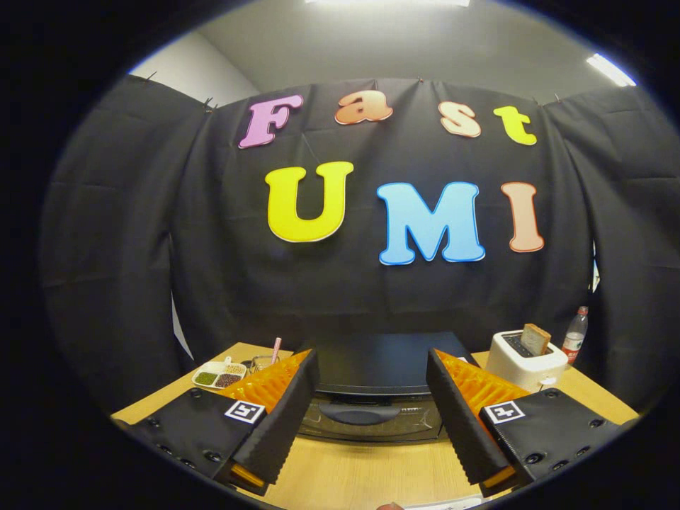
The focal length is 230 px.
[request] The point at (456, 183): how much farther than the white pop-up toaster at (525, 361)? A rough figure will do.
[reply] Around 16 in.
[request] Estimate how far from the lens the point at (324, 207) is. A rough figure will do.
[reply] Around 29 in.
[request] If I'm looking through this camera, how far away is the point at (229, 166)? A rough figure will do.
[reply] Around 31 in.
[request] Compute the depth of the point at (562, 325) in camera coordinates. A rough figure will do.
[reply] Around 22 in.
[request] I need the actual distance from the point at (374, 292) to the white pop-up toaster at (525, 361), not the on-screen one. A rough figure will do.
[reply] Around 20 in.
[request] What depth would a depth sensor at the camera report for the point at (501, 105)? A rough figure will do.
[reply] Around 24 in.
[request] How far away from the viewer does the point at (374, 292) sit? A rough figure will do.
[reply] Around 28 in.
